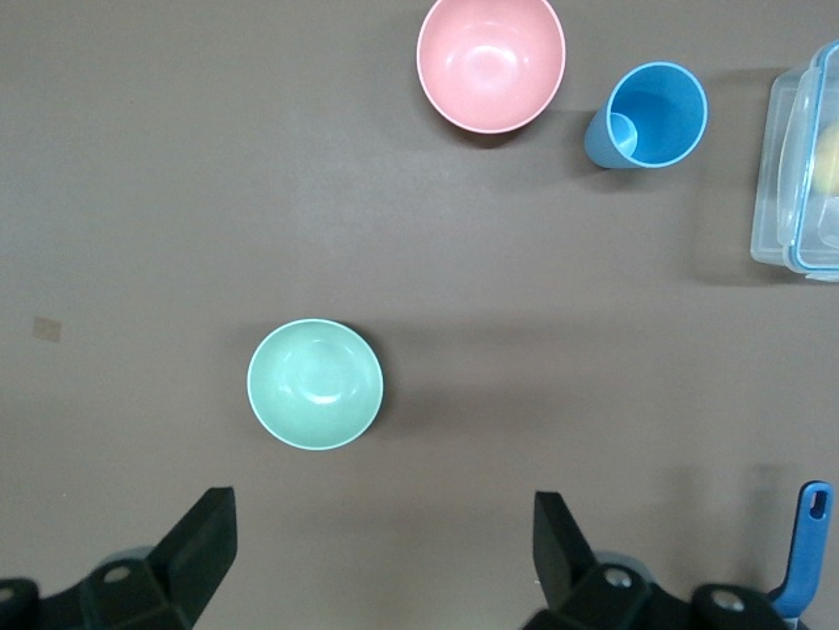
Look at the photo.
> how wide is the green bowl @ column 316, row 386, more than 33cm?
No
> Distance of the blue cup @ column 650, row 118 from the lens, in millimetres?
481mm
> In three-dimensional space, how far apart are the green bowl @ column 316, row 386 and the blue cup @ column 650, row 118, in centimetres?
43.4cm
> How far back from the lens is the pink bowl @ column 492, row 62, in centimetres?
49.4cm
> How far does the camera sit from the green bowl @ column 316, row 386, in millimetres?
557mm
